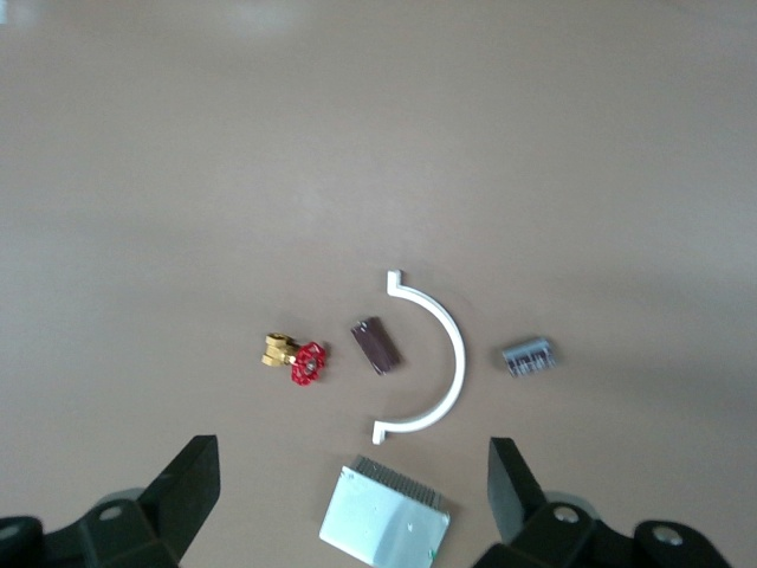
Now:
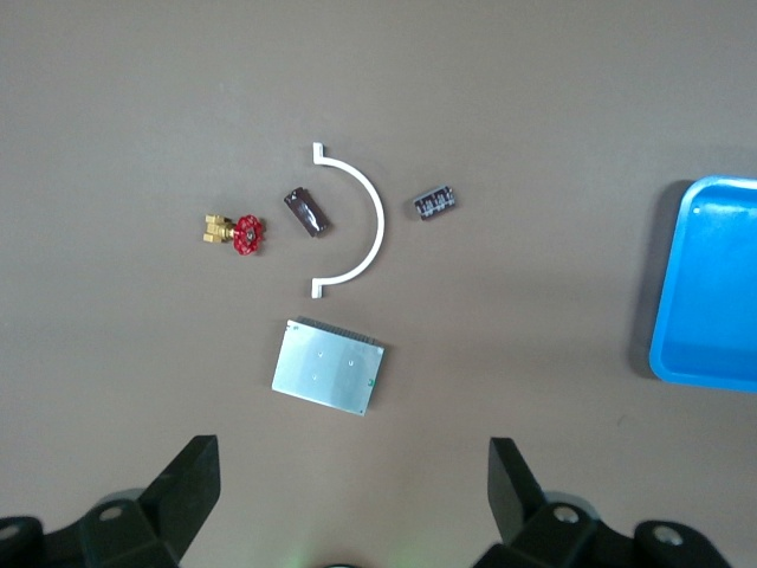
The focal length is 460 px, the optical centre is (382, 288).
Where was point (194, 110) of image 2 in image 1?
[267, 221]
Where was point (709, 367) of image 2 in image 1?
out of view
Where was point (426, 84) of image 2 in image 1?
[530, 211]
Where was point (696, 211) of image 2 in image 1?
out of view
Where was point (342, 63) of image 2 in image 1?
[431, 181]
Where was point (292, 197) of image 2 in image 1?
[361, 328]
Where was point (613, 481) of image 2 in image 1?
out of view
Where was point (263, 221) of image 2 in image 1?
[327, 347]
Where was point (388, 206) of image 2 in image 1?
[471, 348]
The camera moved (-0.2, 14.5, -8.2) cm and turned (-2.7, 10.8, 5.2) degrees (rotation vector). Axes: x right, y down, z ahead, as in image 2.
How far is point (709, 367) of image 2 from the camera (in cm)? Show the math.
In image 1: out of view, so can't triangulate
Depth by eye: about 60.7 cm
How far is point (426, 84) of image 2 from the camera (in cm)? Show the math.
In image 1: (530, 211)
Lens distortion: small
Without the rotation = (530, 211) rotated by (2.7, -10.8, -5.2) degrees = (432, 183)
Disparity in y = 183 - 84 = 99 px
Pixels from centre = 183 - 288 = -105 px
Depth = (focal length * move down - pixels from centre * move ahead) / disparity = (460 * 14.5 - (-105) * (-8.2)) / 99 = (6670 - 861) / 99 = 5809 / 99 = 58.7 cm
